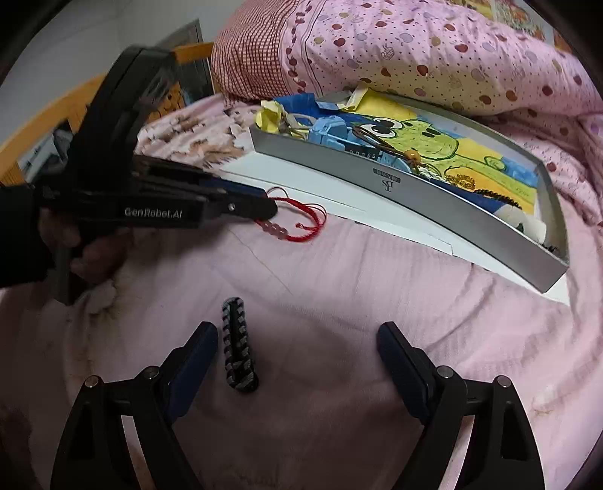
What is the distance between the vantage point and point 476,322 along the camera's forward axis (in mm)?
99

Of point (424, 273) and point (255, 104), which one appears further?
point (255, 104)

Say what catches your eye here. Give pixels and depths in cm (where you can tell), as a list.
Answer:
- pink bedspread (339,301): 12.2 cm
- black braided band (237,346)

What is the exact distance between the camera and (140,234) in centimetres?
17.7

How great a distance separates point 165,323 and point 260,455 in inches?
3.67

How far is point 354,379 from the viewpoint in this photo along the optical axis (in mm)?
95

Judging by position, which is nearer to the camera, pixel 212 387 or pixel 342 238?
pixel 212 387

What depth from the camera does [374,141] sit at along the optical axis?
189mm

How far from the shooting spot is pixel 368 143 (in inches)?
7.16

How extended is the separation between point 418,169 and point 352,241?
9.9cm

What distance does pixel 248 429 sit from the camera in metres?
0.08

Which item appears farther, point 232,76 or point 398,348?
point 232,76

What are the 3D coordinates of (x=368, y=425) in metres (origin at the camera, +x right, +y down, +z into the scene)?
(0.031, 0.071, 0.080)

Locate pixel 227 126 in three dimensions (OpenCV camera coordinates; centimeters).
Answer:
(-12.2, -23.9, 34.4)

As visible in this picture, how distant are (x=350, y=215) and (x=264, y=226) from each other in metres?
0.06

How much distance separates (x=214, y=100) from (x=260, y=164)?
0.40 metres

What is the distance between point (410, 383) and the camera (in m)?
0.07

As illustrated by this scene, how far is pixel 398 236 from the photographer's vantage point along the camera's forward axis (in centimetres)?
14.8
